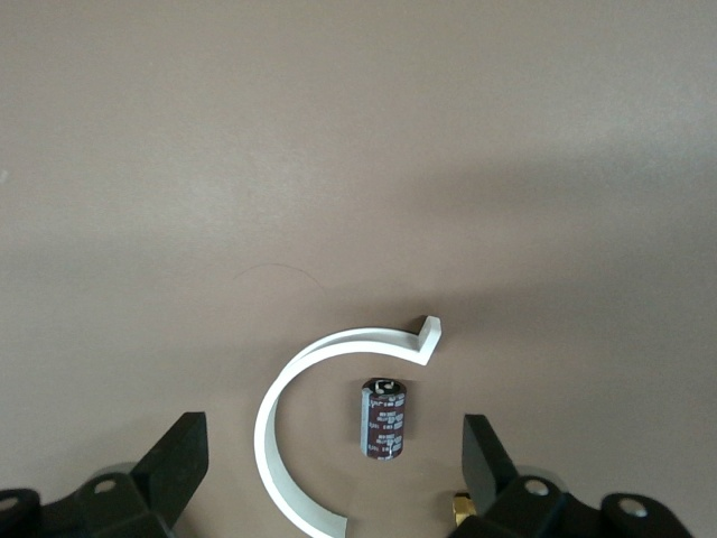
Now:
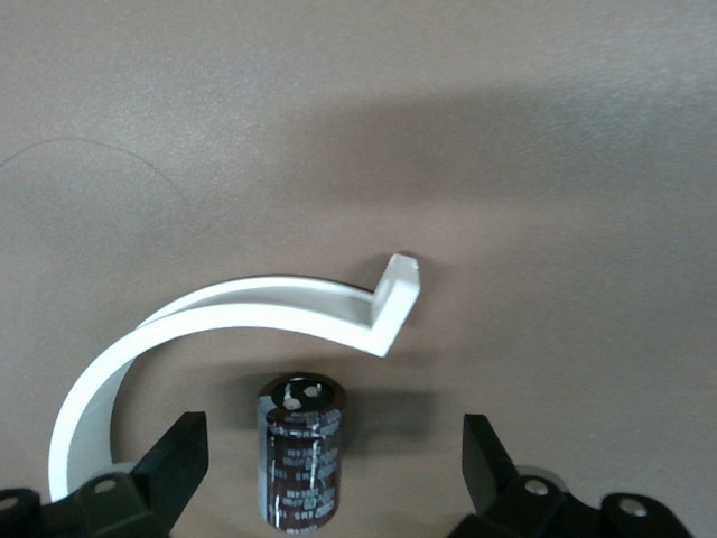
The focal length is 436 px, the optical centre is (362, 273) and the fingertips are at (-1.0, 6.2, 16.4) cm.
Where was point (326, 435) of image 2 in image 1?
[398, 405]
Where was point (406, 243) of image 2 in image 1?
[434, 310]
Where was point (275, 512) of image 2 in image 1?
[371, 448]
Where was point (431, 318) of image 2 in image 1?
[450, 347]
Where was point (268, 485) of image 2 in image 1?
[368, 433]
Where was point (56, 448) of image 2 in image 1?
[257, 431]
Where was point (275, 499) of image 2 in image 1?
[372, 440]
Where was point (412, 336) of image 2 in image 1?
[439, 357]
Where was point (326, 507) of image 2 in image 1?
[397, 446]
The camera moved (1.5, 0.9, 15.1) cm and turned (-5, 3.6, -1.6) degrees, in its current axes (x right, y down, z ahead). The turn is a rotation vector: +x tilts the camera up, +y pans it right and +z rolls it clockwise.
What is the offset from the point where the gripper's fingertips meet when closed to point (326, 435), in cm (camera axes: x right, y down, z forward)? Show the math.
Match in image 1: (398, 405)
Lens distortion: small
Corrected for the turn = (398, 405) rotated by (5, -3.6, 1.6) degrees = (367, 365)
Parallax in y = 365 - 435 = -70 px
Pixels from centre = 365 - 273 = 92 px
Depth = (focal length * move down - pixels from centre * move ahead) / parallax = (436 * 0.9 - 92 * 15.1) / (-70) = (392.4 - 1389.2) / (-70) = -996.8 / (-70) = 14.2 cm
Right of the camera = (x - centre x) * depth / focal length = (326 - 362) * 14.2 / 436 = -1.2 cm
Down from the camera = (y - centre y) * depth / focal length = (435 - 273) * 14.2 / 436 = 5.3 cm
Offset = (right, down, depth) - fingertips = (-1.2, 5.3, 14.2) - (-1.0, 6.2, 16.4) = (-0.2, -0.9, -2.2) cm
Between the fingers? maybe
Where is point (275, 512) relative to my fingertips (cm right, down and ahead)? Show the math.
Match in image 1: (371, 448)
Lens distortion: small
Corrected for the turn = (371, 448) rotated by (5, -3.6, 1.6) degrees = (339, 405)
Parallax in y = 405 - 512 = -107 px
Pixels from centre = 405 - 273 = 132 px
Depth = (focal length * move down - pixels from centre * move ahead) / parallax = (436 * 0.9 - 132 * 15.1) / (-107) = (392.4 - 1993.2) / (-107) = -1600.8 / (-107) = 15.0 cm
Right of the camera = (x - centre x) * depth / focal length = (275 - 362) * 15.0 / 436 = -3.0 cm
Down from the camera = (y - centre y) * depth / focal length = (512 - 273) * 15.0 / 436 = 8.2 cm
Offset = (right, down, depth) - fingertips = (-3.0, 8.2, 15.0) - (-1.0, 6.2, 16.4) = (-2.0, 2.0, -1.4) cm
Between the fingers? no
